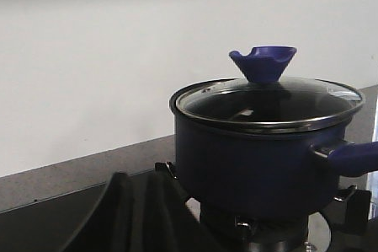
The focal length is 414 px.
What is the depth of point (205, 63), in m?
0.687
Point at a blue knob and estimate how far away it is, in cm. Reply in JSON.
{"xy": [262, 63], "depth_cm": 36.7}
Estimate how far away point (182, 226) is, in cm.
8.4
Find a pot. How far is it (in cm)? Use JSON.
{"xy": [253, 164], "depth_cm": 34.0}
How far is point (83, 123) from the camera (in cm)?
61.4
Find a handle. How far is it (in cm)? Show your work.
Pixel: (371, 154)
Edges: (365, 143), (368, 173)
Size in pixels = sqrt((368 - 365)^2 + (173 - 143)^2) = 30 px
Physical size: about 2.2 cm
Distance from the camera = focal length * physical size / size in pixels = 414 * 2.2 / 30 = 30.4 cm
